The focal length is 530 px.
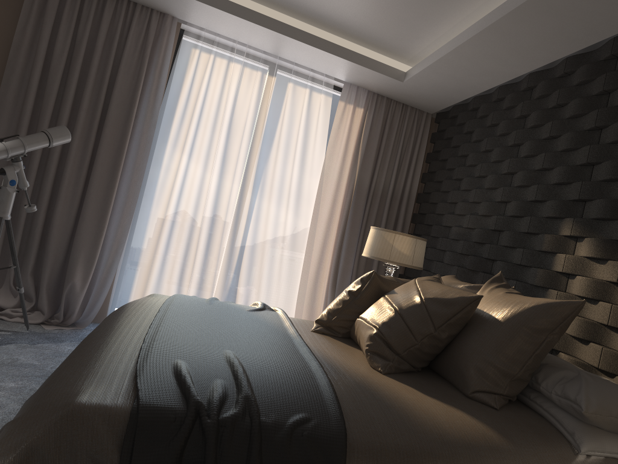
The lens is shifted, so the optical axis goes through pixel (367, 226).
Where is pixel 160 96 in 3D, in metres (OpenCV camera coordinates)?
(-1.64, -1.03, 4.20)

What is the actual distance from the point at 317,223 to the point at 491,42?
2.27 m

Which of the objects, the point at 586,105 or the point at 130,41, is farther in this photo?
the point at 130,41

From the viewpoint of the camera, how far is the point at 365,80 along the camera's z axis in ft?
15.4

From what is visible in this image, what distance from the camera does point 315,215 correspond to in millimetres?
4839

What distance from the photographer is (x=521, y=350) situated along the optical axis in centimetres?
205

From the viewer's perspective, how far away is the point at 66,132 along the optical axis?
352 cm

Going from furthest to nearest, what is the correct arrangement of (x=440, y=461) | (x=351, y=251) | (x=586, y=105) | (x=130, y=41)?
(x=351, y=251), (x=130, y=41), (x=586, y=105), (x=440, y=461)

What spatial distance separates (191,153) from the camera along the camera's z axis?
4.37 m

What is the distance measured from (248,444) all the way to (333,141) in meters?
3.74

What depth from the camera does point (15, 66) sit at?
3786 mm

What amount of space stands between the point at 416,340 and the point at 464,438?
1.86ft

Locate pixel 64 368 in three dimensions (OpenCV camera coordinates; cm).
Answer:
(-93, 43, 163)

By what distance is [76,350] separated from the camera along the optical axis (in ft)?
6.11

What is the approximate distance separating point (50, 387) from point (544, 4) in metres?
2.68

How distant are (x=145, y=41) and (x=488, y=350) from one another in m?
3.58

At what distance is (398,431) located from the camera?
5.26 ft

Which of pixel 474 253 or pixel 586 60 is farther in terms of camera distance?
pixel 474 253

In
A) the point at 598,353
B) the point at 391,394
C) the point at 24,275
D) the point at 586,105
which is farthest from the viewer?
the point at 24,275

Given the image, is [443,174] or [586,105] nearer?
[586,105]

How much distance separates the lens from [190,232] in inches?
173

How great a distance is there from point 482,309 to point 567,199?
3.54ft

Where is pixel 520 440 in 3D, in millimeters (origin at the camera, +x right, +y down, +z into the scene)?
(503, 704, 1748)
